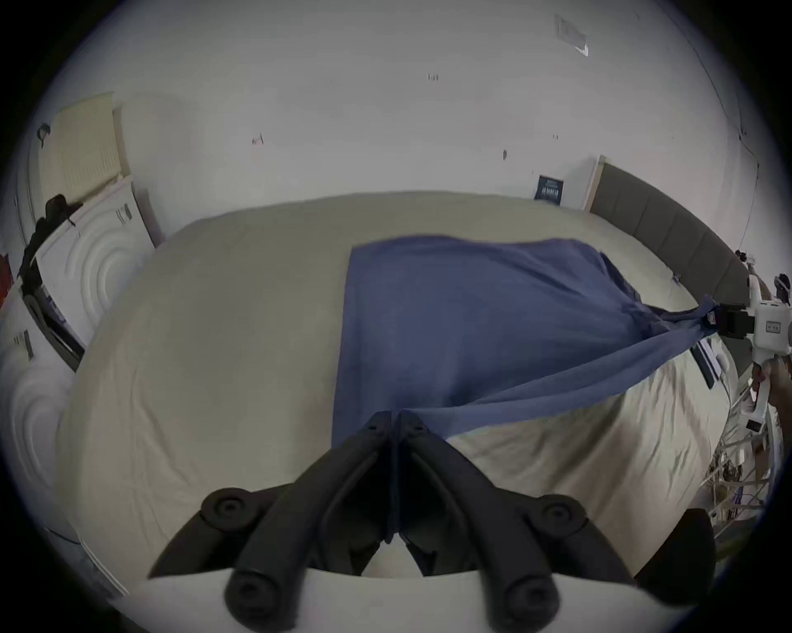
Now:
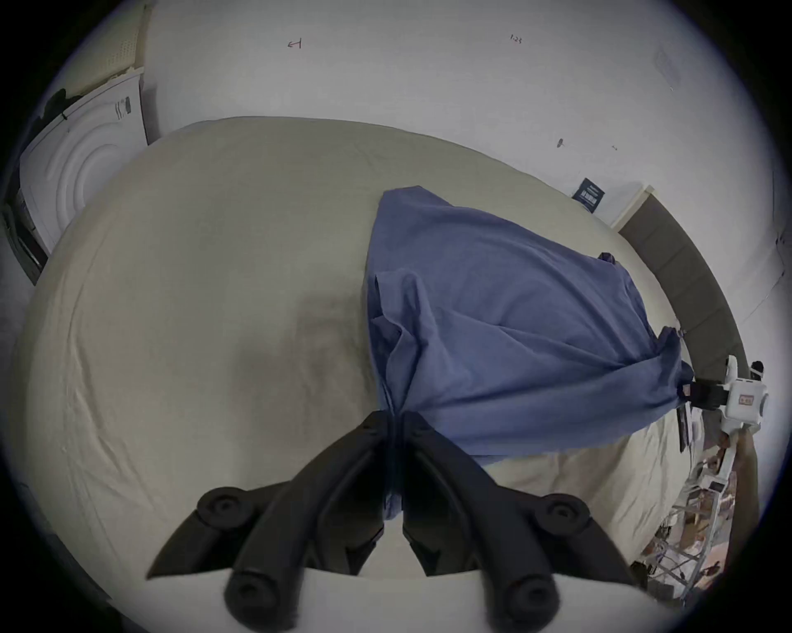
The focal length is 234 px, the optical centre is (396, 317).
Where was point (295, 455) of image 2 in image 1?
[324, 445]
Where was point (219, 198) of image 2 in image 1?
[238, 288]
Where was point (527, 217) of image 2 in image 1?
[484, 236]
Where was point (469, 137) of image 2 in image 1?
[426, 180]
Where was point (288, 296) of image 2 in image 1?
[305, 347]
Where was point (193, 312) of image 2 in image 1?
[241, 369]
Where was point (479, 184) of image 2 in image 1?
[437, 222]
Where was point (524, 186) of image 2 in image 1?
[482, 207]
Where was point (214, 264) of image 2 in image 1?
[249, 336]
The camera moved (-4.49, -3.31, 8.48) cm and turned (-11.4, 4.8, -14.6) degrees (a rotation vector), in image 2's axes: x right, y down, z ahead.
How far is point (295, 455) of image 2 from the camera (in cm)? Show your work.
Match in image 1: (324, 445)
Lens distortion: too large to triangulate
Depth by eye ~ 13.3 cm
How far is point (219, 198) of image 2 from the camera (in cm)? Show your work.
Match in image 1: (238, 288)
Lens distortion: too large to triangulate
Depth by eye ~ 23.6 cm
